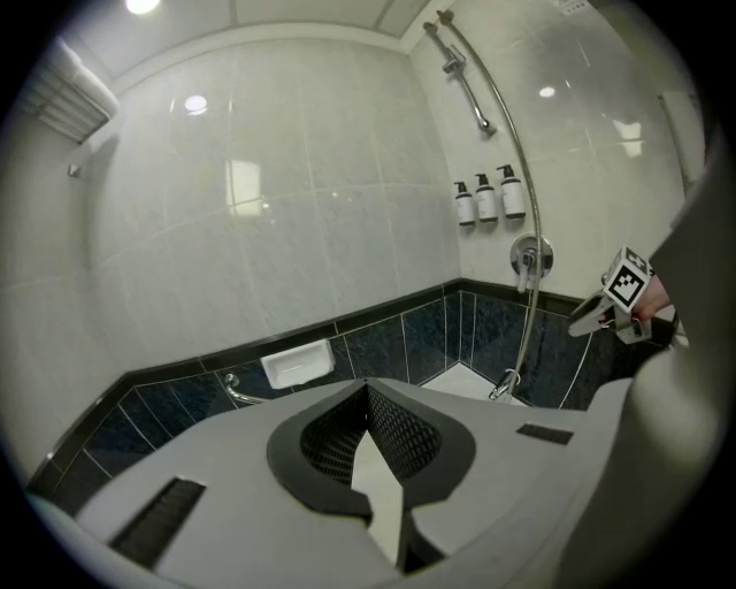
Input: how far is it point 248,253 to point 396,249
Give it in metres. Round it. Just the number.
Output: 0.47
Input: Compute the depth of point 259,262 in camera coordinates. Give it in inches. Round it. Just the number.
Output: 18
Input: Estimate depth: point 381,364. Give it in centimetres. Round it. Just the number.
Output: 66
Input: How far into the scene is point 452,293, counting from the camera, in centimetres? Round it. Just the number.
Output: 73
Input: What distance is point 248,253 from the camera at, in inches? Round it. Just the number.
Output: 17
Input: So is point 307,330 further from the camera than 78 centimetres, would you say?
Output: No.
